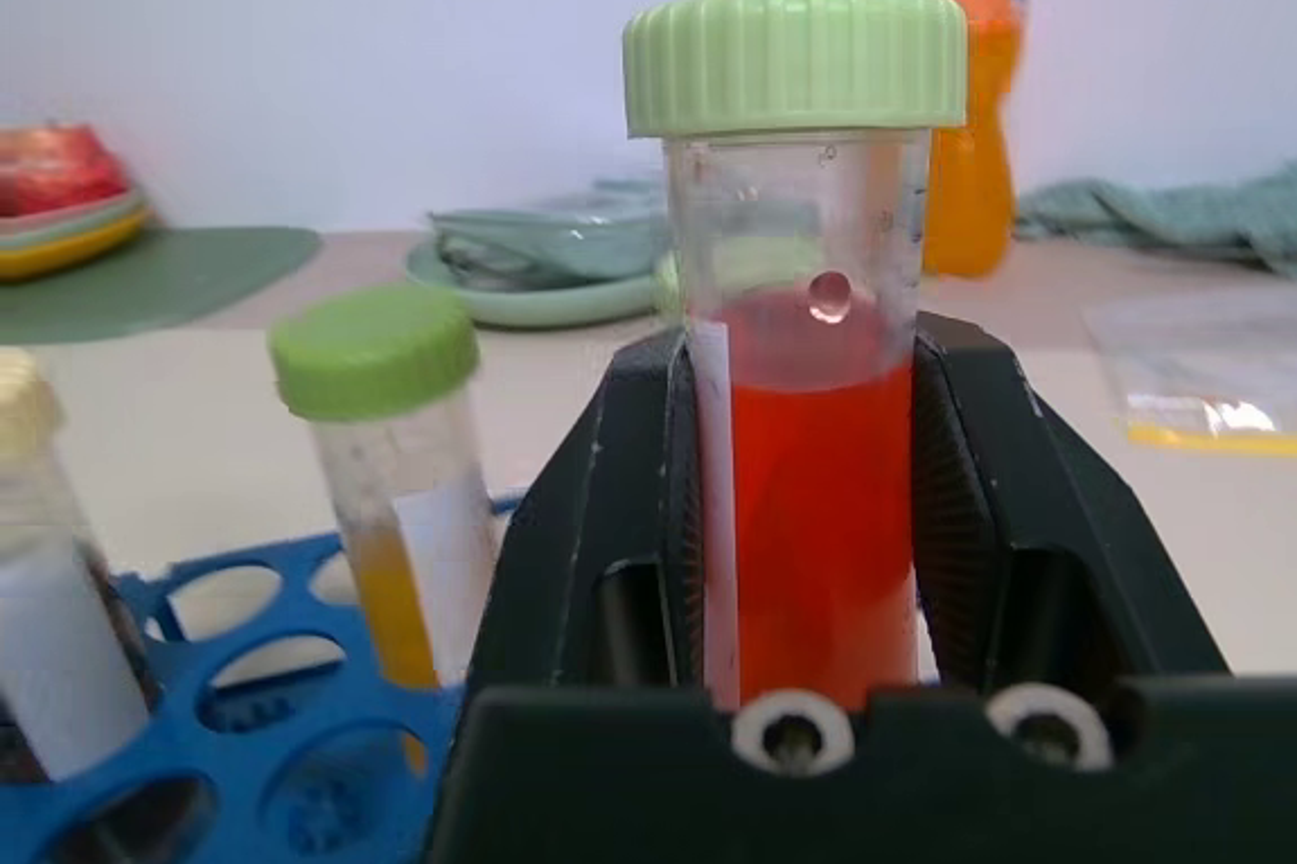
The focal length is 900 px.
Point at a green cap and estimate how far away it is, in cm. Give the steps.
Location: (384, 350)
Edge pixels: (277, 378), (472, 329)
Size in the image = sqrt((472 - 277)^2 + (378 - 329)^2) = 201 px
True size ≈ 3.2 cm
Distance = focal length * true size / size in the image = 900 * 3.2 / 201 = 14.3 cm
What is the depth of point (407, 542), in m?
0.160
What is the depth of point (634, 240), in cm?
44.8
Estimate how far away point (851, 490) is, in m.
0.086
